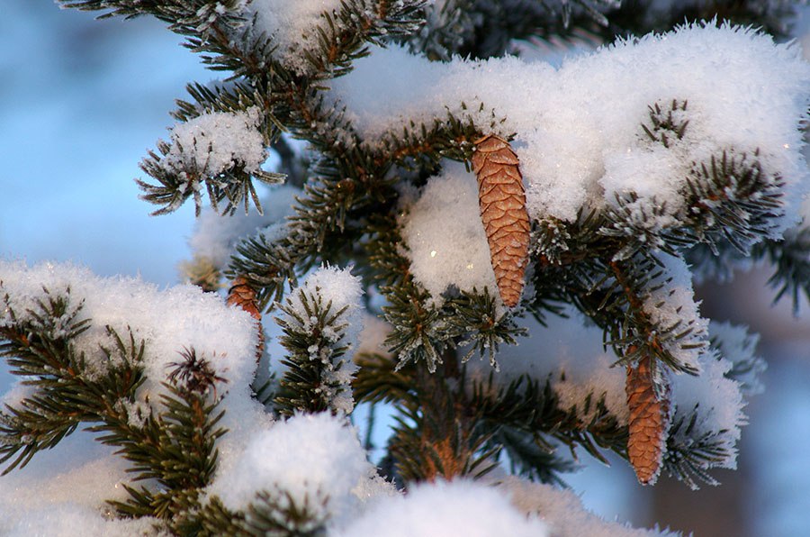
Estimate how far from the lens the hanging pine cone at (503, 213) is. Reply in plain English. It's about 21.4 in away.
With the gripper opened to 2 in, will the hanging pine cone at (503, 213) fit between the fingers? True or false? true
What length does the hanging pine cone at (503, 213) have? Reply in plain English. I make the hanging pine cone at (503, 213) about 4.3 in.
